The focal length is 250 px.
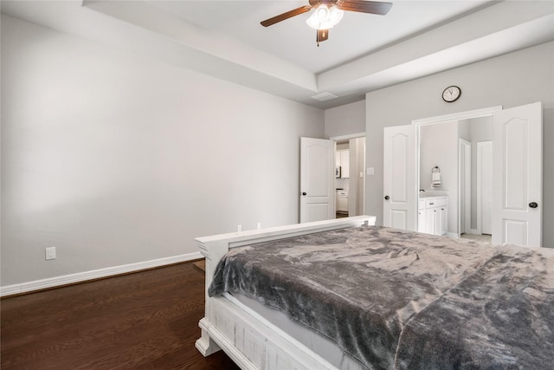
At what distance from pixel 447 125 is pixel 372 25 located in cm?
313

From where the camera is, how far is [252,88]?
14.2 ft

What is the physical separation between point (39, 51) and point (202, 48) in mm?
1616

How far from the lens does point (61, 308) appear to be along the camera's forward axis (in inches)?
87.3

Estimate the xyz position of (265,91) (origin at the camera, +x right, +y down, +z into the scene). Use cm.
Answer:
(-20, -164, 446)

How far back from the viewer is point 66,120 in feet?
8.96

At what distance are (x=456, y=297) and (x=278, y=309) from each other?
72 cm

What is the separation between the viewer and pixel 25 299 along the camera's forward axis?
2379 millimetres

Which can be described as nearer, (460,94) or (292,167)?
(460,94)

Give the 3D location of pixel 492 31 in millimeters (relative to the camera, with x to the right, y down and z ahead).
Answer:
(2221, -1575, 2619)

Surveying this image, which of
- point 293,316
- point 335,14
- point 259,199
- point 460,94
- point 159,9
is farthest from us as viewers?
point 259,199

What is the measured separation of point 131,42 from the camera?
2.92 meters

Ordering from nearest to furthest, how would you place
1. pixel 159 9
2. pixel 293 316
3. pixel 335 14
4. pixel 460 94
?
1. pixel 293 316
2. pixel 335 14
3. pixel 159 9
4. pixel 460 94

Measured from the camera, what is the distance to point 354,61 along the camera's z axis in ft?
12.5

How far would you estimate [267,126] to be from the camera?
4.58 m

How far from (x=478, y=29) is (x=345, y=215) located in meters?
6.12

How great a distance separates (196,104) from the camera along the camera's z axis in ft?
12.1

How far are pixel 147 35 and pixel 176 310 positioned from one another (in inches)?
111

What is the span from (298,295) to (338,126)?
4673 millimetres

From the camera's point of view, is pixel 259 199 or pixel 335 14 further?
pixel 259 199

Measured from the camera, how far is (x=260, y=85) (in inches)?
164

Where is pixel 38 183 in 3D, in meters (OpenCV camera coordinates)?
(-2.42, -0.02, 2.59)
